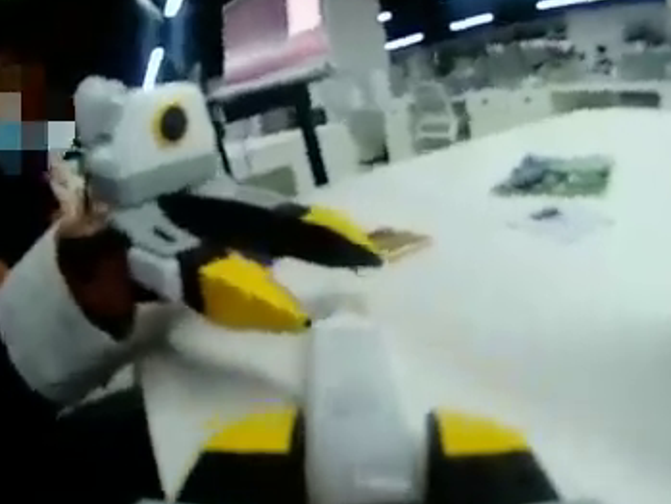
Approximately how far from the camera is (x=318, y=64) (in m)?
0.65

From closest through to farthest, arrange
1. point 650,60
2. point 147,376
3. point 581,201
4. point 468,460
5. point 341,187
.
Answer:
point 468,460 < point 147,376 < point 581,201 < point 341,187 < point 650,60

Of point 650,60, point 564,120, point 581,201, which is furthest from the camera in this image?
point 650,60

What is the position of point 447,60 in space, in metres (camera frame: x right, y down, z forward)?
(1.385, -2.440, 4.581)

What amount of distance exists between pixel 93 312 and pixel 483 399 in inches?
9.59

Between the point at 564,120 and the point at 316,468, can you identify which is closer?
the point at 316,468

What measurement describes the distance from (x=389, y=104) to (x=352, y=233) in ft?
12.51

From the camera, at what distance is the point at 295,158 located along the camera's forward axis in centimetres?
202.1

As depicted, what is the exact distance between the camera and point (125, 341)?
0.25 m

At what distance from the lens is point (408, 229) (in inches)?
13.42

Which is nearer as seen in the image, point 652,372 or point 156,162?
point 652,372

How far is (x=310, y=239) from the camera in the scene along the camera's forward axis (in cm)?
22.3

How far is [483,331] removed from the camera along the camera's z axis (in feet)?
0.59

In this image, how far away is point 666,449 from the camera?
8.4 cm

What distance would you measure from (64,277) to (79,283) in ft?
0.04

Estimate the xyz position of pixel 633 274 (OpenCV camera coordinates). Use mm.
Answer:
(164, 14, 179)

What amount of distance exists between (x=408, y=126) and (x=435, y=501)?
3.86m

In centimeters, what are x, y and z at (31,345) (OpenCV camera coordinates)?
(-21.6, 6.7, 21.9)

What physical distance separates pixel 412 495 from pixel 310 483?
24 millimetres

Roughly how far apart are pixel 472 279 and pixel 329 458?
0.17 meters

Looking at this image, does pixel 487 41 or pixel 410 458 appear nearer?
pixel 410 458

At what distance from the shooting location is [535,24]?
4.12 metres

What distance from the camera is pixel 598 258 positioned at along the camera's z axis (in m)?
0.20
